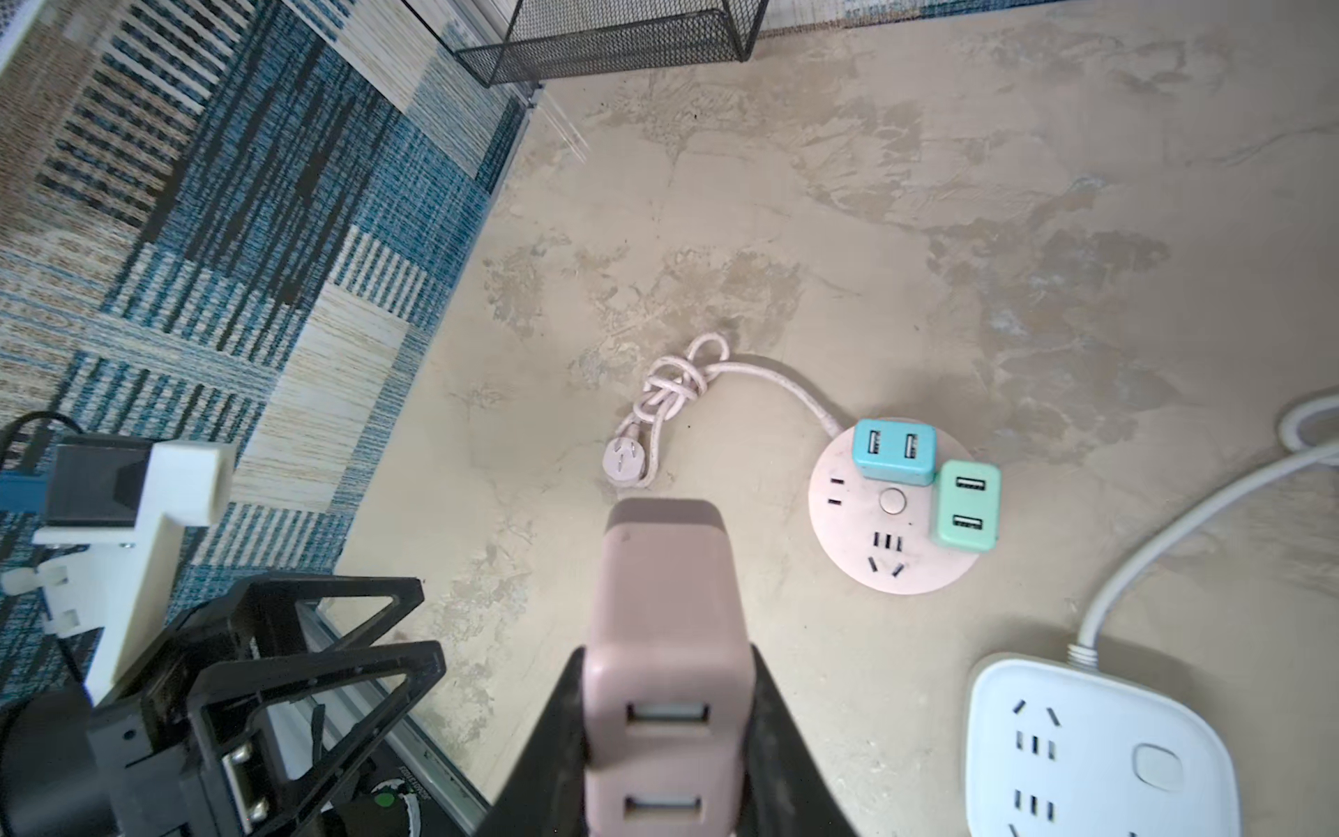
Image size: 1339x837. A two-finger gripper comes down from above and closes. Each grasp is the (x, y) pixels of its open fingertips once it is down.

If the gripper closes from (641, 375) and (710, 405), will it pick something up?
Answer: Yes

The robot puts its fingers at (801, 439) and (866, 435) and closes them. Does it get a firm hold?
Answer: No

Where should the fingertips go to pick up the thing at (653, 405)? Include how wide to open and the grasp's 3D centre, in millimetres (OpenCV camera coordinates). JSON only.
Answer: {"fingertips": [[632, 399], [718, 402]], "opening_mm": 80, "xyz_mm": [9, -9, 391]}

